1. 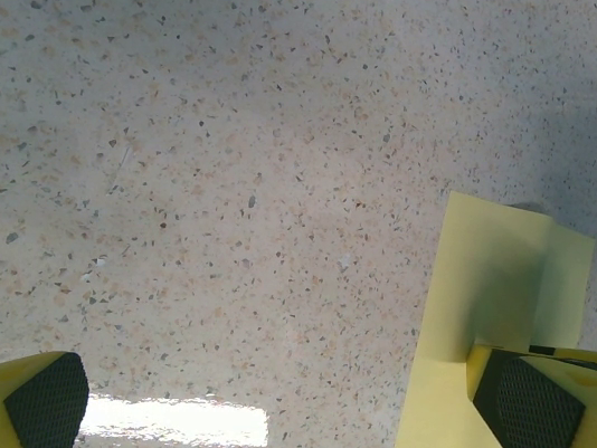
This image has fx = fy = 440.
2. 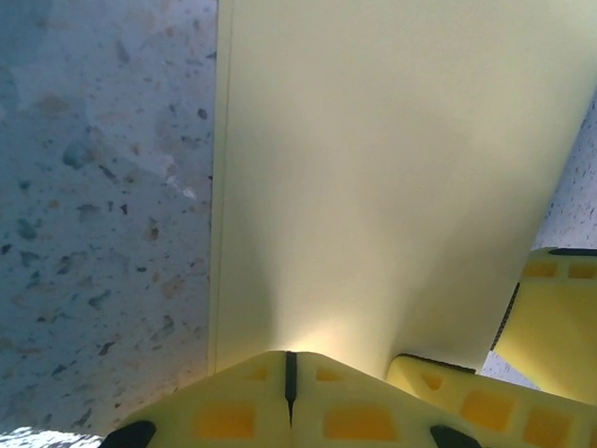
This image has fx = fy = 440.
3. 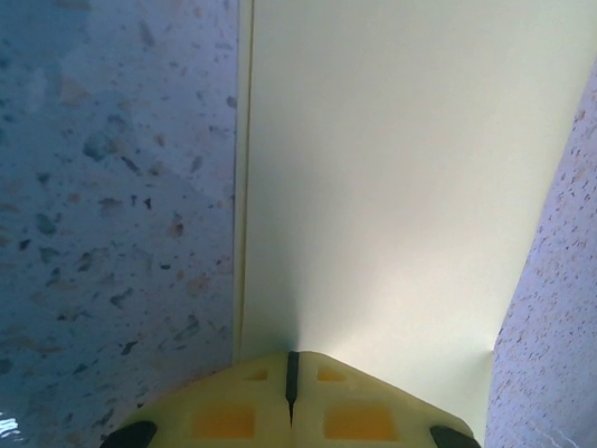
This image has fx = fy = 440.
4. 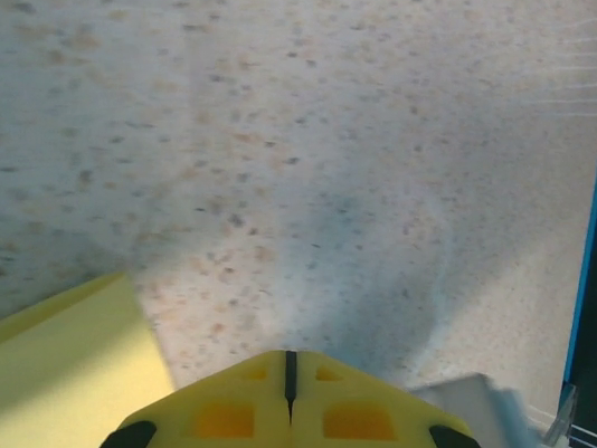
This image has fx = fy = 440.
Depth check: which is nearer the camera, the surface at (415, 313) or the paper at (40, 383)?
The paper at (40, 383)

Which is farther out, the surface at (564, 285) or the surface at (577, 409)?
The surface at (577, 409)

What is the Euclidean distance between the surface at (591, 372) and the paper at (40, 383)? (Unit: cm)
66.3 cm

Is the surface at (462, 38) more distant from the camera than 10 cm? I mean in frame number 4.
Yes

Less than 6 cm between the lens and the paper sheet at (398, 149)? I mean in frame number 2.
No

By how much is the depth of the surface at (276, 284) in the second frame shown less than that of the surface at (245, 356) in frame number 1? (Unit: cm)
11.9 cm

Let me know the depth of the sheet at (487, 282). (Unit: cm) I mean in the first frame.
29.5 cm

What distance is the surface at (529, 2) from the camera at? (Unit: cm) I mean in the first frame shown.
28.0 cm

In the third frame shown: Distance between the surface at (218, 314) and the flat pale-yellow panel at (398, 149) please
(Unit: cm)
4.6 cm

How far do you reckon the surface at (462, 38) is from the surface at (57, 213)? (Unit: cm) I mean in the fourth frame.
19.3 cm

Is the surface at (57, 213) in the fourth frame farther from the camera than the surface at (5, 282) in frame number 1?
No

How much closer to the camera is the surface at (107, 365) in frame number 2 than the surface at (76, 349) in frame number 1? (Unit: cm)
9.6 cm

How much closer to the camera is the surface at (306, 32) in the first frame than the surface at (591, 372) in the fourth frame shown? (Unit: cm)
36.9 cm

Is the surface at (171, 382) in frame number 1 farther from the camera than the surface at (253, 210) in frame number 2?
Yes

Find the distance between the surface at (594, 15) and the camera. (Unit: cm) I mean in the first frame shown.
32.0 cm

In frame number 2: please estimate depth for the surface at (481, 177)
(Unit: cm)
11.1 cm

